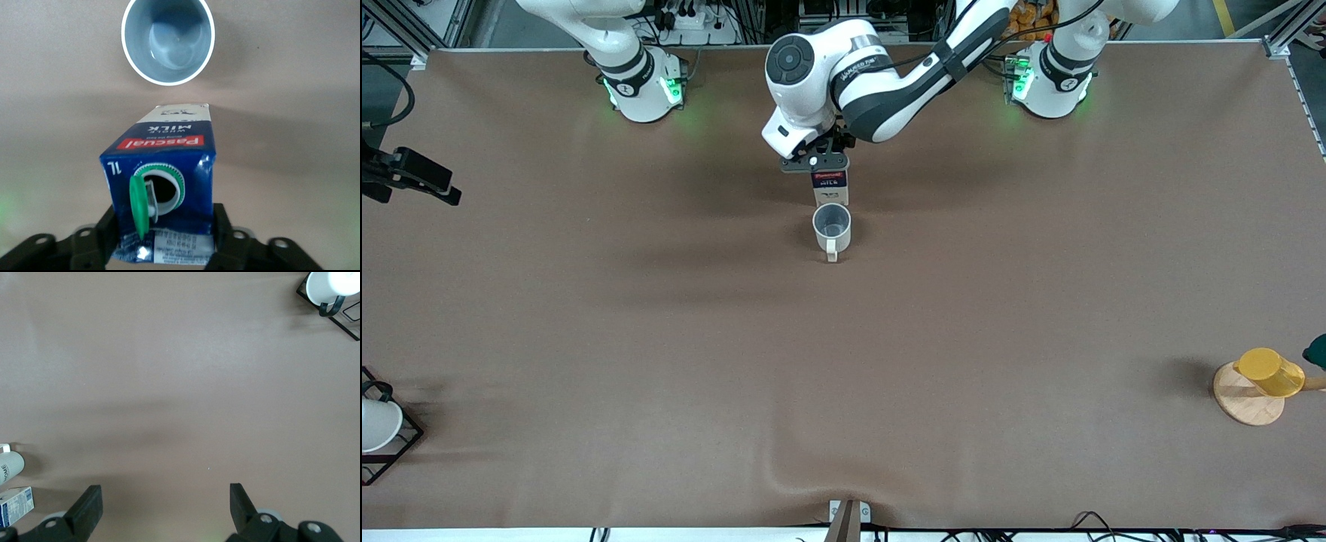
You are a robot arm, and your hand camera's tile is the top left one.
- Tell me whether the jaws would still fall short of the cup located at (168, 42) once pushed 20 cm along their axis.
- no
